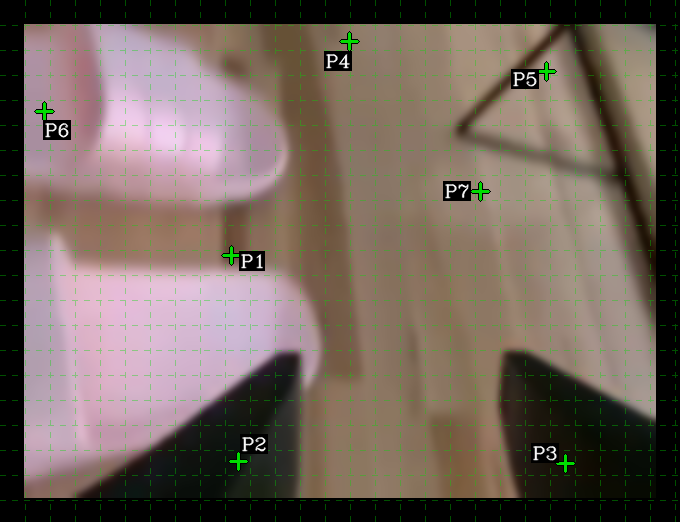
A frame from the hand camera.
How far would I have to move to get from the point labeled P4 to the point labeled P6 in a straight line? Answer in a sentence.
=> That's roughly 0.272 meters.
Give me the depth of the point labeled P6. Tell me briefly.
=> Approximately 0.336 meters.
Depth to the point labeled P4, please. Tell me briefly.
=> Maybe 0.530 meters.
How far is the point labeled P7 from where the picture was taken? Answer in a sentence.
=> It's about 0.523 meters away.
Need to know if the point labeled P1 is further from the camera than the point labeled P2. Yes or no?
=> Yes.
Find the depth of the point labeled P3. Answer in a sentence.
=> It's about 0.081 meters away.
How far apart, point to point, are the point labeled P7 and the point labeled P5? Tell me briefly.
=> 0.223 meters or so.
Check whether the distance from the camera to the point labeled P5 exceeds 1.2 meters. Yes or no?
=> No.
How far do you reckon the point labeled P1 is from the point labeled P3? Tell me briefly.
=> Roughly 0.317 meters in a straight line.
